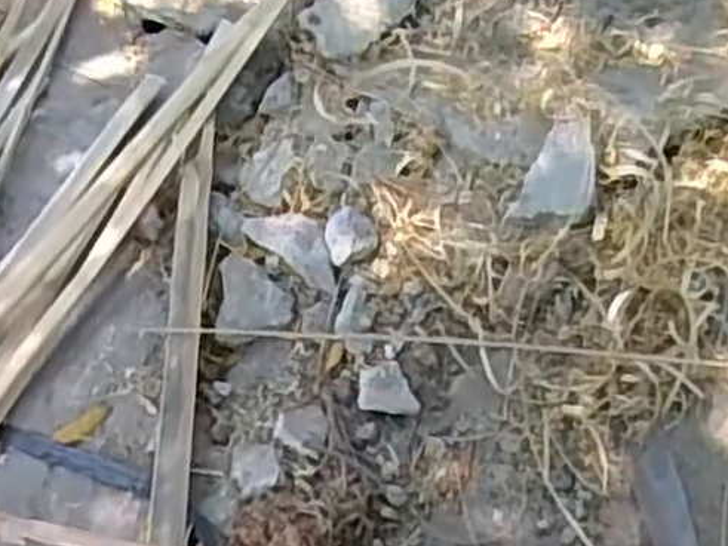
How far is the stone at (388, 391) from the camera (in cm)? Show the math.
Endpoints: (356, 402), (419, 402)
Real span ≈ 5.9 cm
Span in the image = 419 − 356 = 63 px
Focal length ≈ 990 px
Depth = focal length × real span / span in the image = 990 × 5.9 / 63 = 92.7 cm
